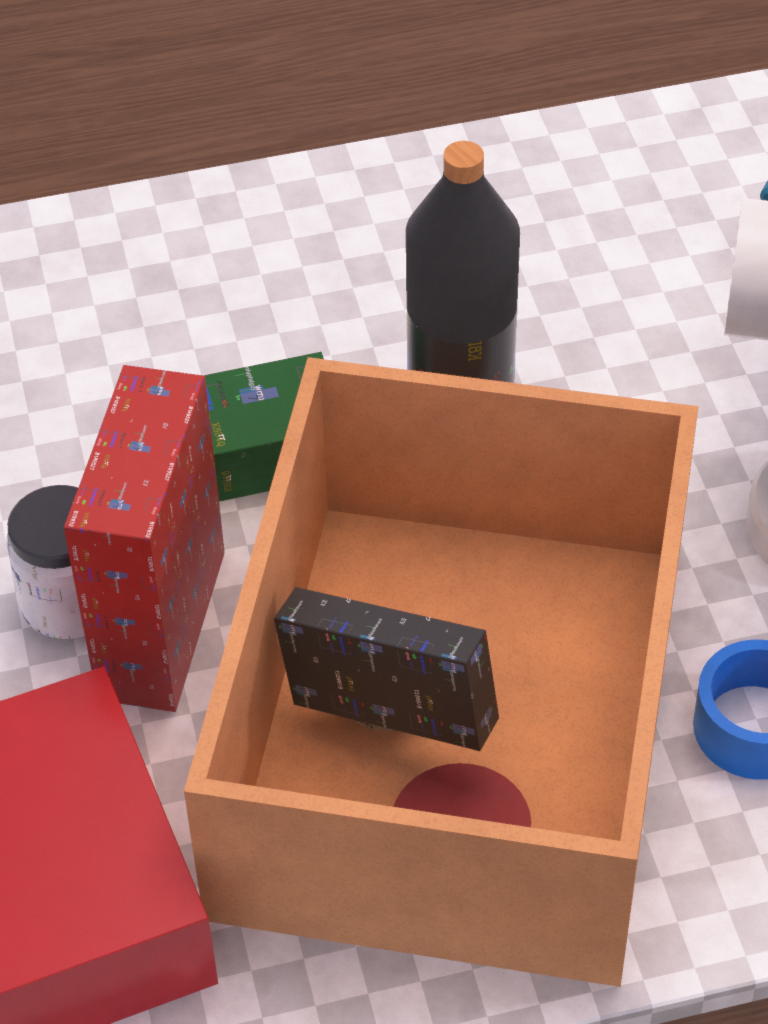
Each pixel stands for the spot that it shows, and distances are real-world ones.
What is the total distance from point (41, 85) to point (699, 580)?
1.730m

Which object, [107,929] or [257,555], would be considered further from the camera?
[257,555]

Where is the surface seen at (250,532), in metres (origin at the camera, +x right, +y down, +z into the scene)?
(-0.109, 0.017, 1.891)

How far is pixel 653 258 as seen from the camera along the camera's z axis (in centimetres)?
208.7

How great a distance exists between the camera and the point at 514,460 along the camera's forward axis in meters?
1.810

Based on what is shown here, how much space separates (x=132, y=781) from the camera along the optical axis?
1629 millimetres

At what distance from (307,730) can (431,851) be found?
254 mm

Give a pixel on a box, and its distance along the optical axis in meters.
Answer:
(388, 667), 1.656 meters

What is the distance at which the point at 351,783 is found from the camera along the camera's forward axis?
1.731 m

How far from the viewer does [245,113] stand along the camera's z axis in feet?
10.591

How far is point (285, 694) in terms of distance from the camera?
1.784 meters

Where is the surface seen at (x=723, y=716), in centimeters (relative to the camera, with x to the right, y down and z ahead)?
(25.0, 15.1, 170.9)

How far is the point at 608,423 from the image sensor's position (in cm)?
175.7

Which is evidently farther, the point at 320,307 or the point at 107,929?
the point at 320,307

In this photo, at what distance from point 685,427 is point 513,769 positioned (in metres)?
0.286

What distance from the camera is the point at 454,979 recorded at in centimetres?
162.9

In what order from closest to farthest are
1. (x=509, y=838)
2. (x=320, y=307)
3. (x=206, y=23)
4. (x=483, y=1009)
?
(x=509, y=838) < (x=483, y=1009) < (x=320, y=307) < (x=206, y=23)

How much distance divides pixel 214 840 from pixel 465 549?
1.310 ft
